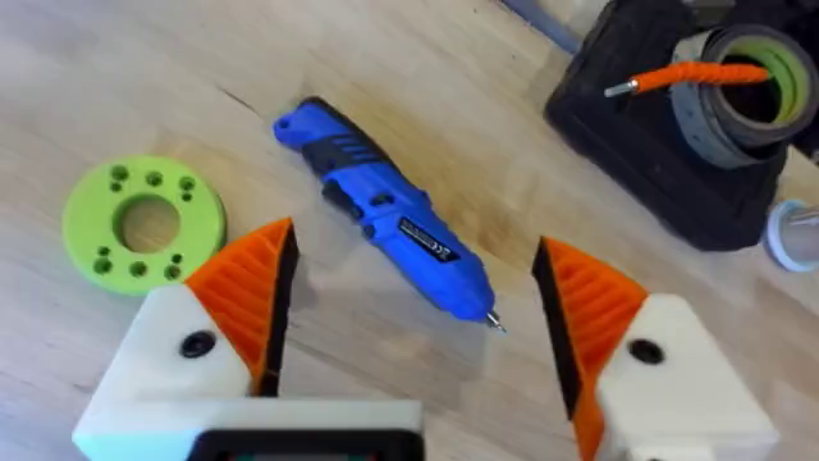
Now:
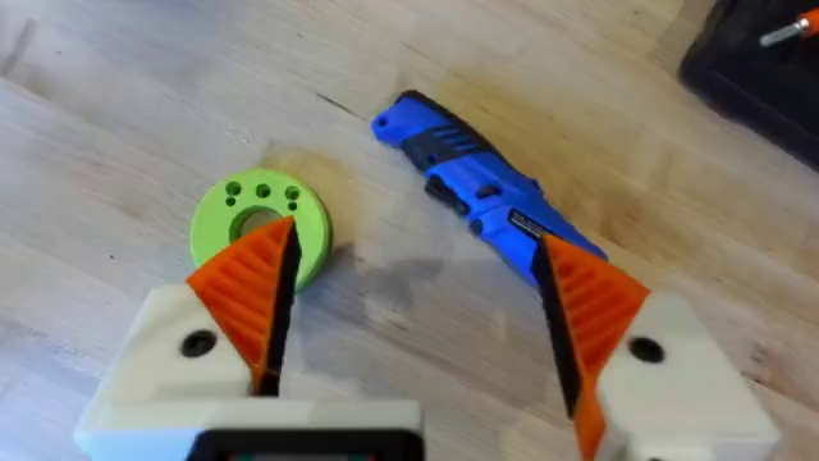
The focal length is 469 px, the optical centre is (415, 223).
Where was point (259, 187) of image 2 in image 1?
[149, 174]
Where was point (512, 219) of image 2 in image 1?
[401, 226]
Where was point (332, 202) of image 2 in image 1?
[227, 197]
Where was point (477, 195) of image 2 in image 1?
[372, 202]
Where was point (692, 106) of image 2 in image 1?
[553, 141]
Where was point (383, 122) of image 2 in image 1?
[285, 124]
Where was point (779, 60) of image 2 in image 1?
[616, 111]
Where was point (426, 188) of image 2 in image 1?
[324, 192]
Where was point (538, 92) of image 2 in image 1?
[430, 114]
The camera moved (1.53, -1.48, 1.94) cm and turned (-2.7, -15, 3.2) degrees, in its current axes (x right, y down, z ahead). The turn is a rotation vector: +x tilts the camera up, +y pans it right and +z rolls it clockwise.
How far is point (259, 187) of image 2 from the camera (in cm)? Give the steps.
Same point in image 1: (149, 174)
Lens distortion: small
With the camera's turn undone = (149, 174) rotated by (2.7, 15, -3.2) degrees = (290, 168)
Parallax in x = 290 - 259 = 31 px
Pixels from centre = 290 - 415 = -125 px
Depth = (focal length * move right - pixels from centre * move ahead) / parallax = (469 * 1.53 - (-125) * 1.94) / 31 = (717.57 - (-242.5)) / 31 = 960.07 / 31 = 31.0 cm
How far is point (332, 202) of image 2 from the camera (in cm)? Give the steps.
Same point in image 1: (227, 197)
Lens distortion: small
With the camera's turn undone = (227, 197) rotated by (2.7, 15, -3.2) degrees = (357, 184)
Parallax in x = 357 - 332 = 25 px
Pixels from centre = 357 - 415 = -58 px
Depth = (focal length * move right - pixels from centre * move ahead) / parallax = (469 * 1.53 - (-58) * 1.94) / 25 = (717.57 - (-112.52)) / 25 = 830.09 / 25 = 33.2 cm
